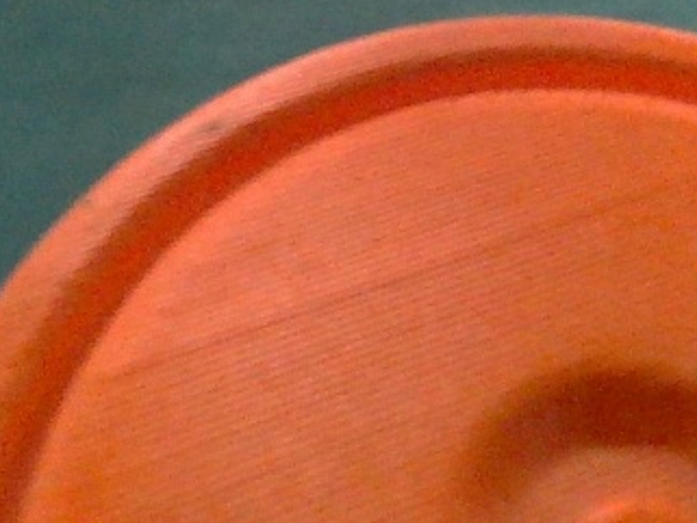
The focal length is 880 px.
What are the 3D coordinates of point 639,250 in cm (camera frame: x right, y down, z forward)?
(2.5, -0.1, 7.5)

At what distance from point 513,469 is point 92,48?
76.7 cm

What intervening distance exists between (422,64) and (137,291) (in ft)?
0.11

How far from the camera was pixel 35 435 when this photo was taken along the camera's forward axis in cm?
6.9

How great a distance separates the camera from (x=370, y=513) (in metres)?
0.07

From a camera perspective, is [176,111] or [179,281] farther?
[176,111]

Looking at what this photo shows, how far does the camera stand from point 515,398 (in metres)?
0.07

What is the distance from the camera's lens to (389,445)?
2.72 inches

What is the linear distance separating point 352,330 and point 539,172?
0.02m

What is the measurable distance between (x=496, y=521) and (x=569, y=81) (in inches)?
1.66

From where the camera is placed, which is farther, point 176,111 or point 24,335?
point 176,111

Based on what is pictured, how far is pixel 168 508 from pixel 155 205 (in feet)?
0.08

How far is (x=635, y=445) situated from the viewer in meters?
0.07

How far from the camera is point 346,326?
0.07 metres

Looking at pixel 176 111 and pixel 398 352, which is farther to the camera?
pixel 176 111

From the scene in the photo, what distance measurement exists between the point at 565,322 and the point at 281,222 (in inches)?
1.01

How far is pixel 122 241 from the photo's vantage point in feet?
0.24

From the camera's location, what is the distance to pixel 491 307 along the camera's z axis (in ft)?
0.24

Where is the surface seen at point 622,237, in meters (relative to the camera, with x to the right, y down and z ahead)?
(0.023, -0.002, 0.076)

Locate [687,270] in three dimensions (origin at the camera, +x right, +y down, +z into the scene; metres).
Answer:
(0.028, 0.001, 0.074)

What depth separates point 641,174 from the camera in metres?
0.08
